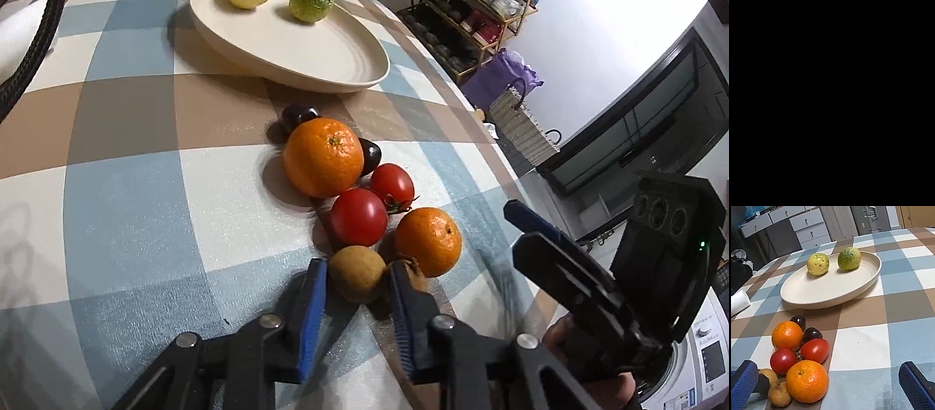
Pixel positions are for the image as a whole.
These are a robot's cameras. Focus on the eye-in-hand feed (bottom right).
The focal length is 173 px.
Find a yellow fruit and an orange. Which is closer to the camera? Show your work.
Yellow fruit: at (818, 264), depth: about 34.5 cm
Orange: at (808, 381), depth: about 14.0 cm
Depths: 14.0 < 34.5
Closer to the camera: orange
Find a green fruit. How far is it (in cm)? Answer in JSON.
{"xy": [848, 259], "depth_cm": 32.1}
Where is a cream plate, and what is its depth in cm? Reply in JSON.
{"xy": [820, 293], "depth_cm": 31.3}
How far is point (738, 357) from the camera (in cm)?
24.7
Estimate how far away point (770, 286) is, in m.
0.443
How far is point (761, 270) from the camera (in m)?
0.630
